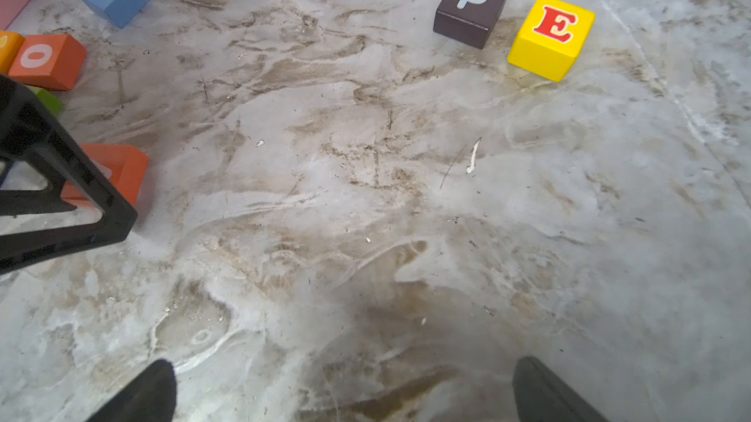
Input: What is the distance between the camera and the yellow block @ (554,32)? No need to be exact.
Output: 0.17 m or so.
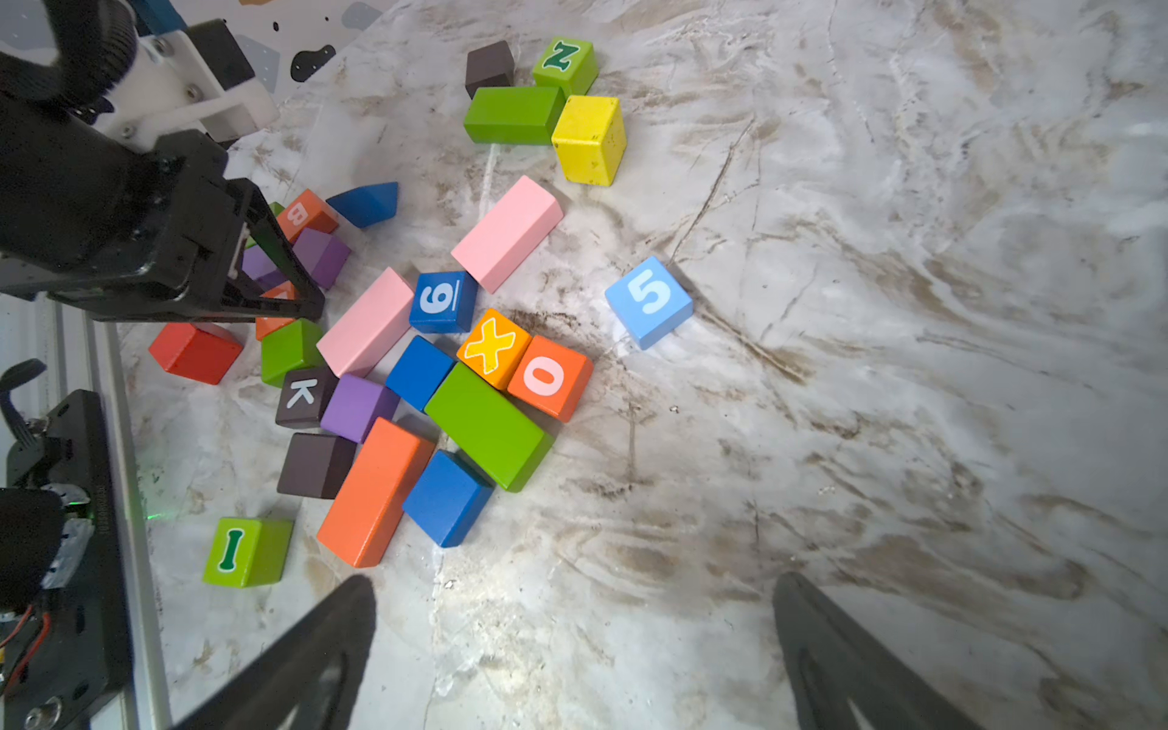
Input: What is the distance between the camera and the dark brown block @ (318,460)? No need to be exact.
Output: 0.21 m or so.
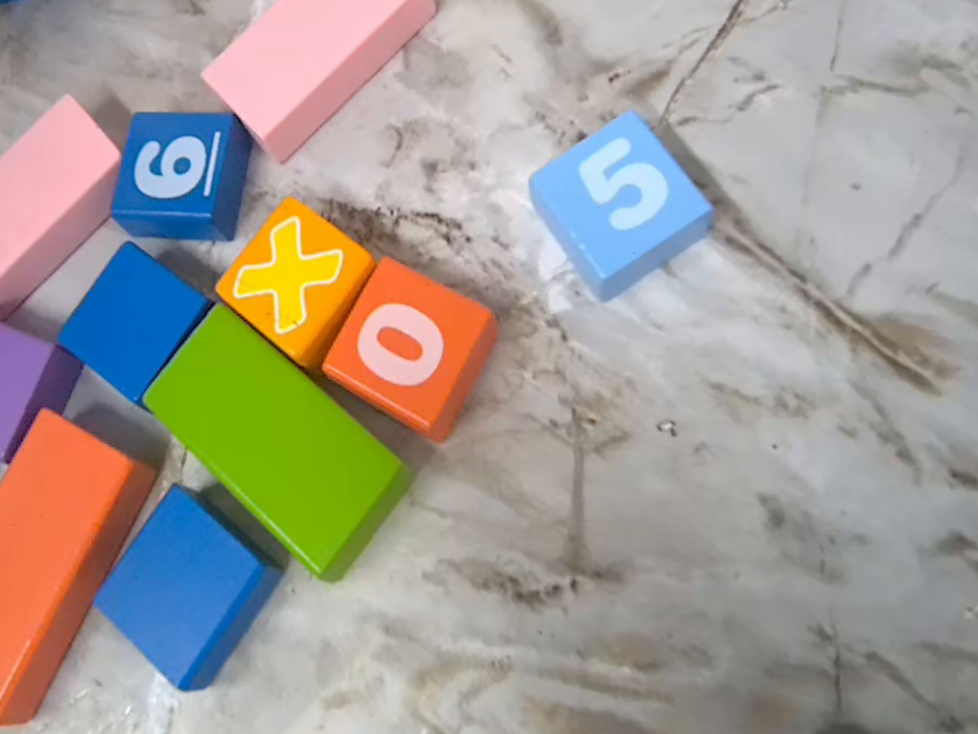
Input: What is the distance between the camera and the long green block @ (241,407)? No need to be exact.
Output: 0.21 m or so.
